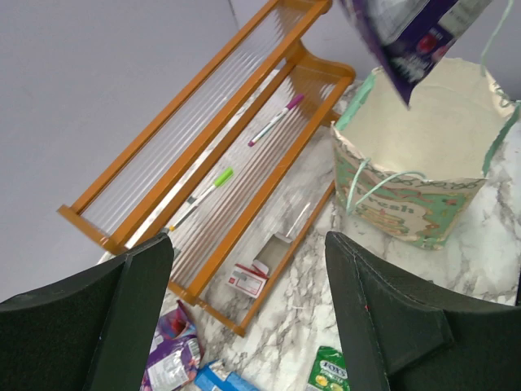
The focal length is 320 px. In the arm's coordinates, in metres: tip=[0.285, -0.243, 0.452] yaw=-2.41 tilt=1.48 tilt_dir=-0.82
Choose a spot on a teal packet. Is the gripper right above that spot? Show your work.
Teal packet: pixel (328, 375)
Going straight down, the gripper lands at: (322, 363)
Error right in the image ≈ 0.008 m
Error up in the image ≈ -0.017 m
Image right, in the arm's axes = (cos(yaw), sin(yaw)) = (cos(-2.41), sin(-2.41)) = (-0.744, -0.668)
Image up, in the arm's axes = (-sin(yaw), cos(yaw)) = (0.668, -0.744)
Move = error right · image right + error up · image up = 0.008 · (-0.744, -0.668) + (-0.017) · (0.668, -0.744) = (-0.017, 0.007) m
Goal = tip + move = (0.285, -0.243) + (-0.017, 0.007) = (0.268, -0.236) m
Length of the move = √((-0.017)² + 0.007²) = 0.018 m
Lined up (within 0.02 m)? 0.018 < 0.02, so yes
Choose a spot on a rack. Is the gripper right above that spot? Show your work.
Rack: pixel (190, 142)
Going straight down, the gripper lands at: (322, 363)
Error right in the image ≈ -0.118 m
Error up in the image ≈ 0.223 m
Image right, in the arm's axes = (cos(yaw), sin(yaw)) = (cos(-2.41), sin(-2.41)) = (-0.744, -0.668)
Image up, in the arm's axes = (-sin(yaw), cos(yaw)) = (0.668, -0.744)
Move = error right · image right + error up · image up = -0.118 · (-0.744, -0.668) + 0.223 · (0.668, -0.744) = (0.237, -0.087) m
Goal = tip + move = (0.285, -0.243) + (0.237, -0.087) = (0.522, -0.330) m
Length of the move = √(0.237² + (-0.087)²) = 0.252 m
Lined up (within 0.02 m)? 0.252 ≥ 0.02, so no
